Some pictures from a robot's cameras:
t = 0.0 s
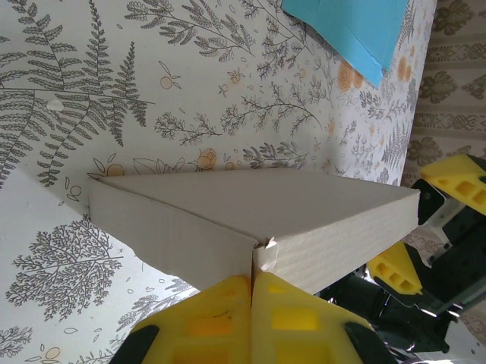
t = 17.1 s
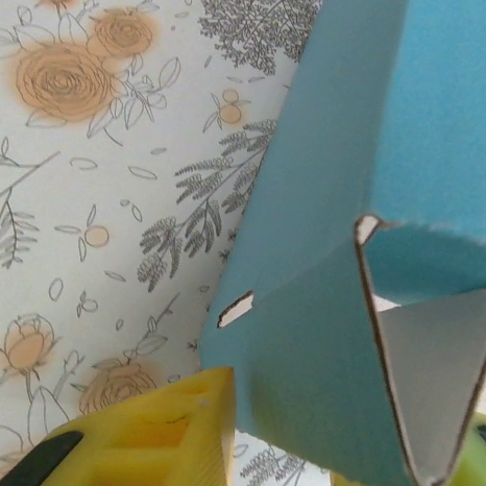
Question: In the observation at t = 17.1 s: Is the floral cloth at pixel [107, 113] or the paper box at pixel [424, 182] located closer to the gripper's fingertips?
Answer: paper box

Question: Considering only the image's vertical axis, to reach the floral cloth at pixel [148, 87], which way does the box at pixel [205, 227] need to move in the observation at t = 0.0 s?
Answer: up

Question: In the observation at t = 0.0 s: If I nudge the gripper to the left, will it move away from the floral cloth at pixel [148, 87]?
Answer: No.

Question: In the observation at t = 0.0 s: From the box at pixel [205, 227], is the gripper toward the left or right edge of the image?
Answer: right

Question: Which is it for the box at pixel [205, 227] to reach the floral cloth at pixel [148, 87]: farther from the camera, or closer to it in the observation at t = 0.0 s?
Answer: farther

